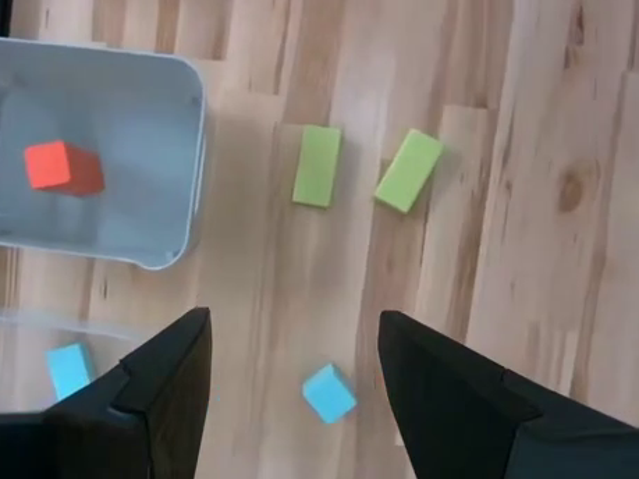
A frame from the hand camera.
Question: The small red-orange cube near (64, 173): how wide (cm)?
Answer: 3.5 cm

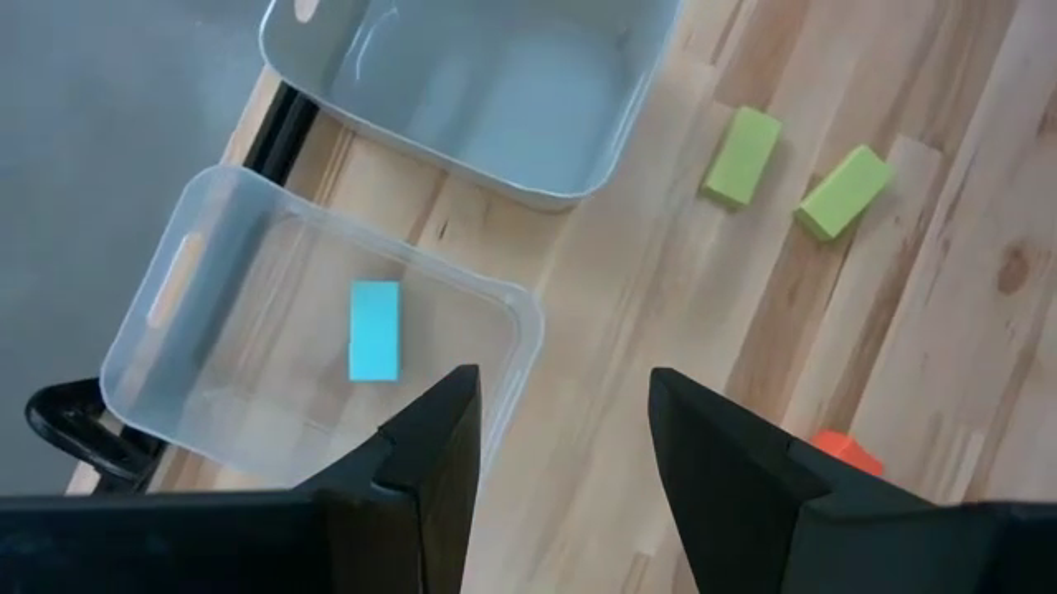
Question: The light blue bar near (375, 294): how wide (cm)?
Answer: 2.9 cm

